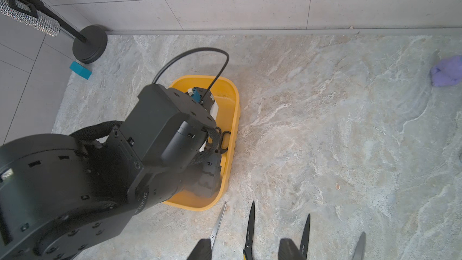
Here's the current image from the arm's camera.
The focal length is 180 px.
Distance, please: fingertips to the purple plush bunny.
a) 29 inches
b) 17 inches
b)
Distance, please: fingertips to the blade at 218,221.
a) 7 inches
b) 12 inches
b)
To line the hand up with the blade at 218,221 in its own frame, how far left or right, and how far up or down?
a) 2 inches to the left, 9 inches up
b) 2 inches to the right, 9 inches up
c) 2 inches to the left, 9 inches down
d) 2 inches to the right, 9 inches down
c)
